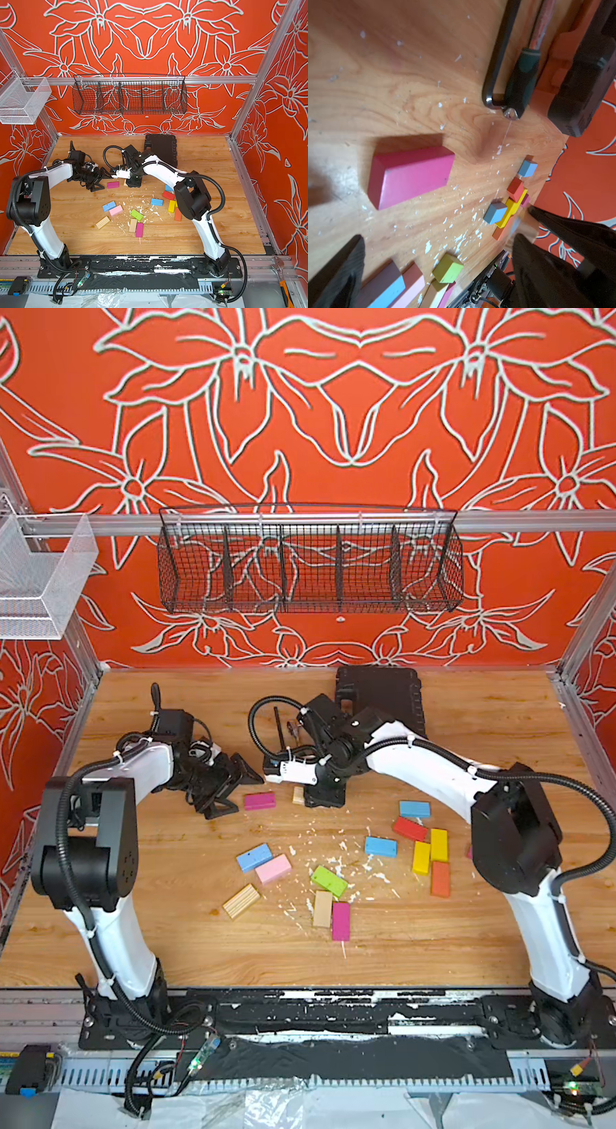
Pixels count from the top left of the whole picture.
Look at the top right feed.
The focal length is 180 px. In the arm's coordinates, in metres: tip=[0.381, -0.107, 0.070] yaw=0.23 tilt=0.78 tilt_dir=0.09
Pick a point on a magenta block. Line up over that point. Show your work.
Magenta block: pixel (411, 177)
Going straight down, the gripper lands at: (400, 203)
Error right in the picture: about 0.010 m
Error up in the picture: about 0.015 m
Picture right, in the arm's axes = (cos(yaw), sin(yaw)) = (cos(0.23), sin(0.23)) = (0.974, 0.228)
Picture up, in the arm's axes = (-sin(yaw), cos(yaw)) = (-0.228, 0.974)
Move = error right * picture right + error up * picture up = 0.010 * (0.974, 0.228) + 0.015 * (-0.228, 0.974) = (0.006, 0.017) m
New position = tip + move = (0.381, -0.107) + (0.006, 0.017) = (0.387, -0.090) m
Distance to move = sqrt(0.006^2 + 0.017^2) = 0.018 m
Lined up before the move (within 0.02 m)? 0.018 < 0.02, so yes
